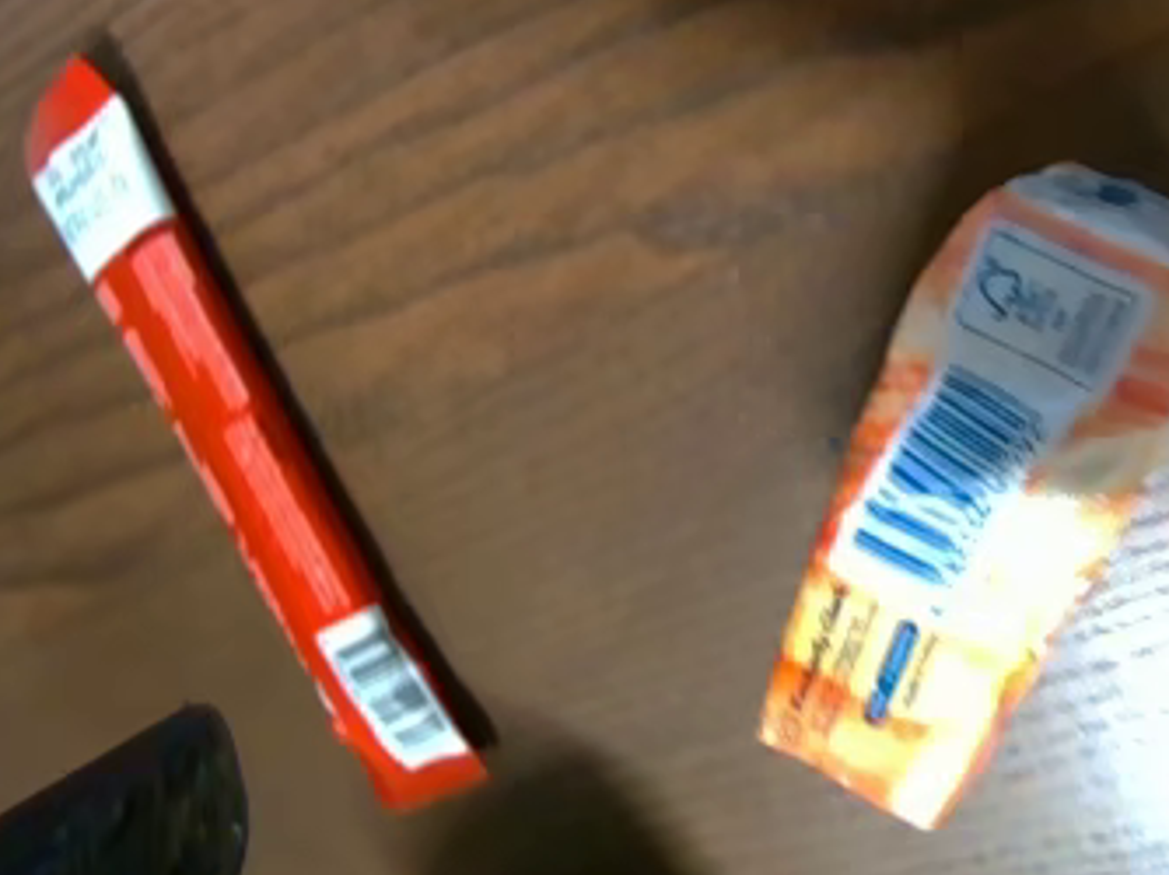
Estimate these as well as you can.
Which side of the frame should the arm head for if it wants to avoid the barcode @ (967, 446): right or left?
Left
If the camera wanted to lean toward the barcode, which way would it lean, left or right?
Right
